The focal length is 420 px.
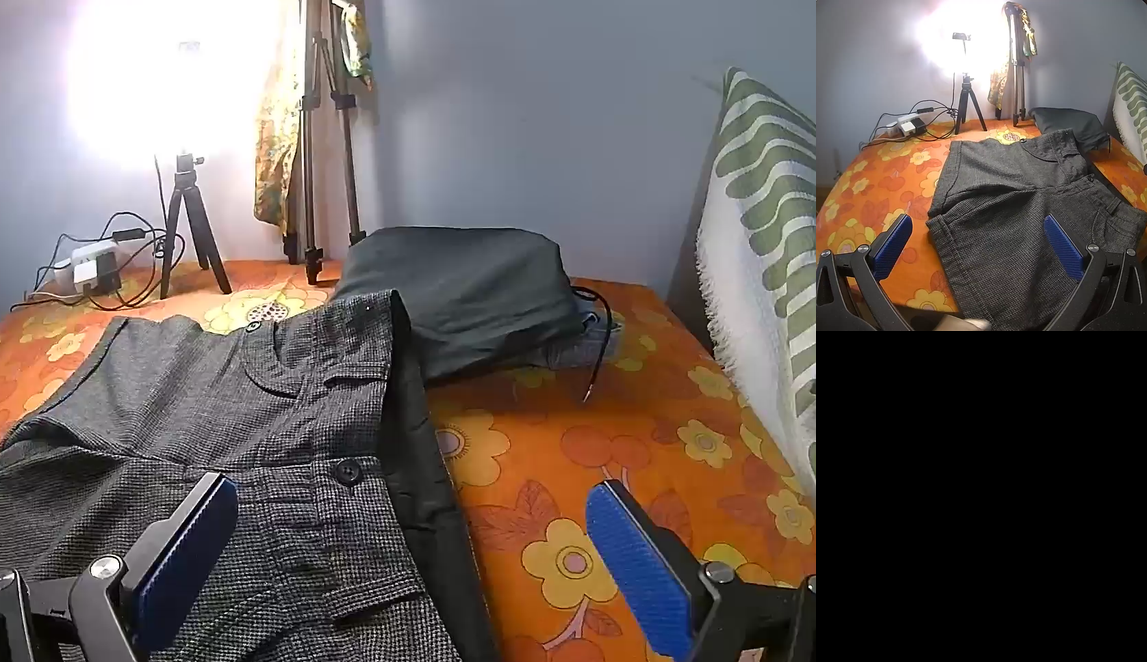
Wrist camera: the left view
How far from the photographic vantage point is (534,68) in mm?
479

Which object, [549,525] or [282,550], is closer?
[282,550]

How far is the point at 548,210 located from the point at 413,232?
0.207 metres

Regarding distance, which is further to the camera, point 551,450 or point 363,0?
point 363,0

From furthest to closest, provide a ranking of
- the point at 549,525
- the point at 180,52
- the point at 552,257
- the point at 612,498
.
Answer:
the point at 180,52 → the point at 552,257 → the point at 549,525 → the point at 612,498

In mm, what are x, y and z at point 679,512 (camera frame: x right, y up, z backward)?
(211, -137, -258)

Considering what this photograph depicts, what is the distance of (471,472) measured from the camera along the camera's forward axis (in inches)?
11.79

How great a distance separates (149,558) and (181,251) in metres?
0.697

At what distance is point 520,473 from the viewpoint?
29.7 cm

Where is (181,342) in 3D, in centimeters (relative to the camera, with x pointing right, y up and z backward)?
(-22.8, -0.8, -38.5)

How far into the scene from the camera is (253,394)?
1.136 feet

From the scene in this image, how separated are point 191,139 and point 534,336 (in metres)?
0.497

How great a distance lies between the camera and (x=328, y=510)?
0.239 m

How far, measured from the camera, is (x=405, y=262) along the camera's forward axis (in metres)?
0.478

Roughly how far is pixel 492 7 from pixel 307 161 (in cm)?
33.0

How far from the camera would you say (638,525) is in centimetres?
7.9

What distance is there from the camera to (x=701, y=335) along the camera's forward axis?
0.503 metres

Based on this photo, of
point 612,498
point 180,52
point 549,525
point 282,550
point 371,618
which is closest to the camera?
point 612,498

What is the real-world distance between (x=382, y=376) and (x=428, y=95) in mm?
402

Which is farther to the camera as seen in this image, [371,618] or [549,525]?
[549,525]

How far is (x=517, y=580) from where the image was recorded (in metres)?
0.222

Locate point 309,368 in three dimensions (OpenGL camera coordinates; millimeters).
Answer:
(-88, -33, -369)

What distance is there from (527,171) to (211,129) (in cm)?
46.2
